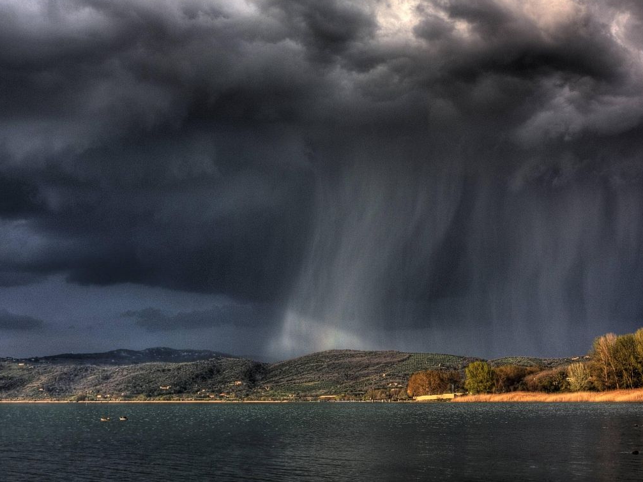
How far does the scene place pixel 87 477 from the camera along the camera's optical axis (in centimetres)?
5216

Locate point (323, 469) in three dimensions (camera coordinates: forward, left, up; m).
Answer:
(53.19, -0.17, -19.28)

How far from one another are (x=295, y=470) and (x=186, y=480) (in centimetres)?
908

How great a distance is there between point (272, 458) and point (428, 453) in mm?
15524

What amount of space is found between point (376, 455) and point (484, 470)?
50.1 ft

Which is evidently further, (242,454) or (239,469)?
(242,454)

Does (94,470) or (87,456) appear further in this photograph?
(87,456)

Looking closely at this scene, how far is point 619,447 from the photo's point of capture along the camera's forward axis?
199 feet

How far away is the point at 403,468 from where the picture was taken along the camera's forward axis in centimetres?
5223

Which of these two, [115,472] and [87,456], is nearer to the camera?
[115,472]

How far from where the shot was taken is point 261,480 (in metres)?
48.2

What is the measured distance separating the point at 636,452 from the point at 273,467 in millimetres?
31777

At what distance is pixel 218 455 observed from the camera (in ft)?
217

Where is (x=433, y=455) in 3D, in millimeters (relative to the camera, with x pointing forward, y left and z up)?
(60937, -10808, -20781)

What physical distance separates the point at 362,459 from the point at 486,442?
20.3 metres

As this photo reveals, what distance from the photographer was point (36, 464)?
2432 inches

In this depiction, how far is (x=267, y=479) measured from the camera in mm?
48647

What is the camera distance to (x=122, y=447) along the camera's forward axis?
78.9 metres

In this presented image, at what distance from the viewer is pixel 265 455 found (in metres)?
65.0

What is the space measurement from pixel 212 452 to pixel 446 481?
1283 inches

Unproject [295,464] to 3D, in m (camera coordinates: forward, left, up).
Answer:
(56.69, 2.28, -20.08)
